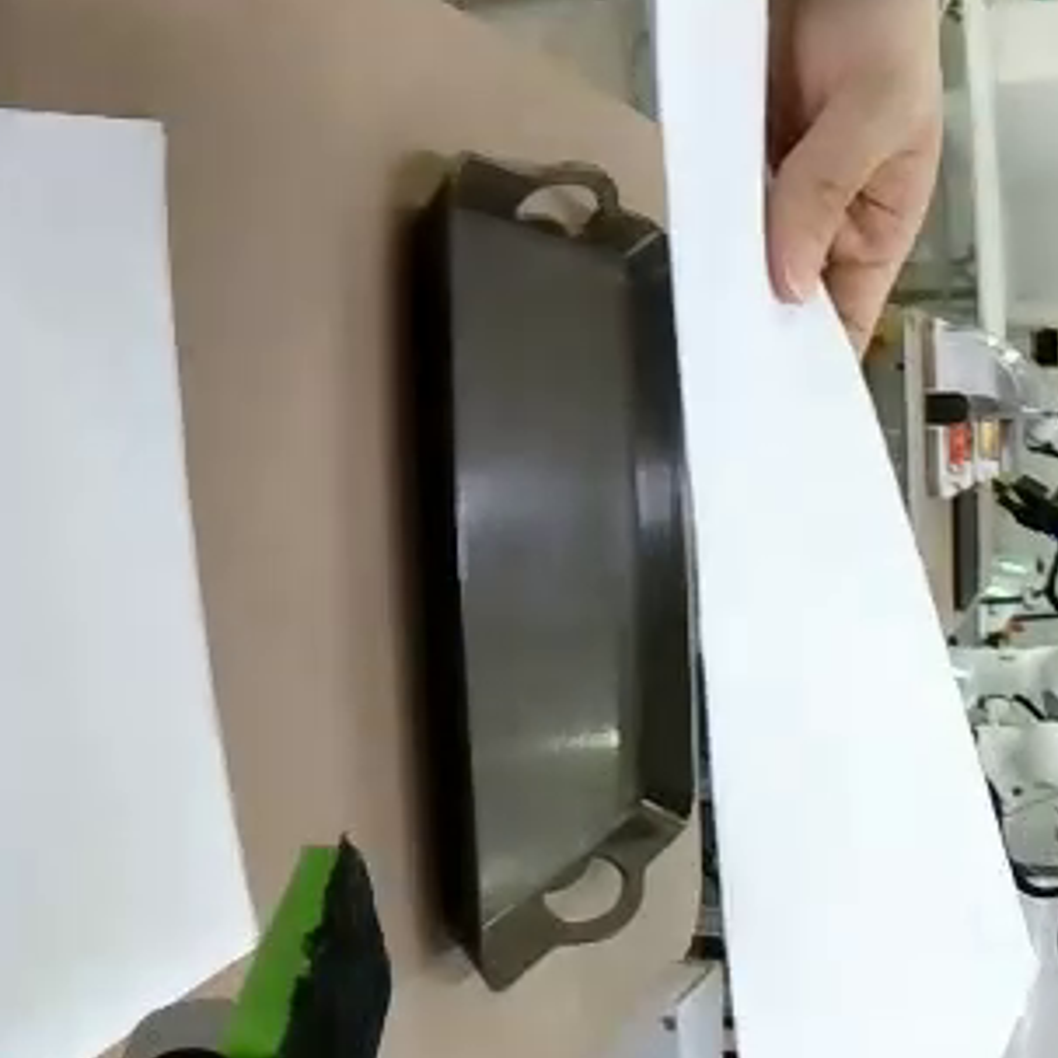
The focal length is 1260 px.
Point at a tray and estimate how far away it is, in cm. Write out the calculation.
Pixel: (546, 413)
Edge pixels: (536, 176), (574, 943)
Size in pixels = sqrt((574 - 536)**2 + (943 - 176)**2) = 768 px
True size ~ 41.5 cm
Depth = focal length * true size / size in pixels = 1260 * 41.5 / 768 = 68.1 cm
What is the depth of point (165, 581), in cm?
40.4
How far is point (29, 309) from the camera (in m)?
0.342
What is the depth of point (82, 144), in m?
0.359
